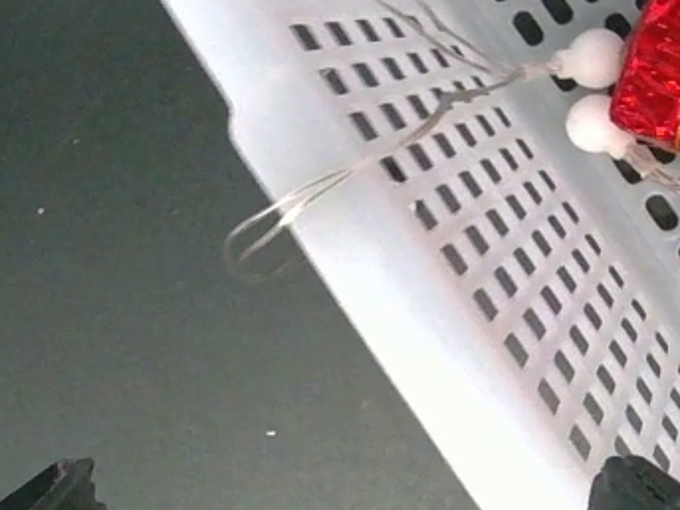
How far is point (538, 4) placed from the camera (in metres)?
0.21

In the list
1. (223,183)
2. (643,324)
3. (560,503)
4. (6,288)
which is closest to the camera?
(560,503)

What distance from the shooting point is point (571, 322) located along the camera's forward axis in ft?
0.56

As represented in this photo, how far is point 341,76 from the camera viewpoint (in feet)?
0.49

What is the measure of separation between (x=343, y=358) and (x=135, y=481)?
0.318 feet

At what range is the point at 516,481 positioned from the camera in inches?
5.34

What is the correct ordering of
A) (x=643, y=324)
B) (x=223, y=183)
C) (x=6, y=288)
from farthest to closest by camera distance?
(x=6, y=288), (x=223, y=183), (x=643, y=324)

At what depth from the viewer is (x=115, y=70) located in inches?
10.34

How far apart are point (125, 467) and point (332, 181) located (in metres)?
0.19

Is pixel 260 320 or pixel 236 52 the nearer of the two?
pixel 236 52

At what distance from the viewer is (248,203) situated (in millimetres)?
256

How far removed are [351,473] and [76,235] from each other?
0.13 m

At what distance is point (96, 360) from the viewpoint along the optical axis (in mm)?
284

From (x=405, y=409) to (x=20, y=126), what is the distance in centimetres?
16.9

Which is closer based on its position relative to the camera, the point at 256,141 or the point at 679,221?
the point at 256,141

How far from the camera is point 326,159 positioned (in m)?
0.14

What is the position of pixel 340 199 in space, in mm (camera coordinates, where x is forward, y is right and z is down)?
(136, 0, -10)

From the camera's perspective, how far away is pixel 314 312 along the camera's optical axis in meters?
0.26

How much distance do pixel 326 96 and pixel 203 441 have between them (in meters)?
0.17

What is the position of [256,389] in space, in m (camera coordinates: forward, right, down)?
(0.267, -0.028, 0.046)

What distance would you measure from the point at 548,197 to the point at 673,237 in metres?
0.04

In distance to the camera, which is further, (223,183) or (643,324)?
(223,183)

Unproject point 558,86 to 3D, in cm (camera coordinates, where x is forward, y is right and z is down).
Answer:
(21.7, 6.1, -4.7)
